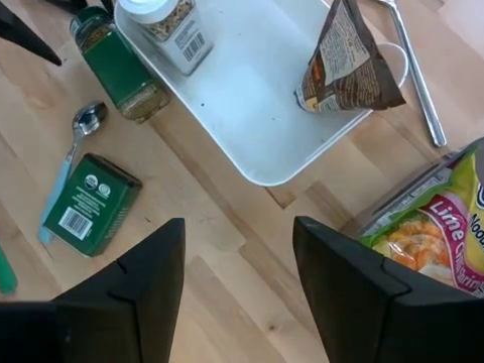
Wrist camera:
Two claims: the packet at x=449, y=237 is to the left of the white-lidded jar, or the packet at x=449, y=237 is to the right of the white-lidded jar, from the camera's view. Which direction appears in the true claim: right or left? Right.
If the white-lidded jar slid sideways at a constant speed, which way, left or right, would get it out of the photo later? Right.
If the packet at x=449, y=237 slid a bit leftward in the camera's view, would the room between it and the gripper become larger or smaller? Smaller.
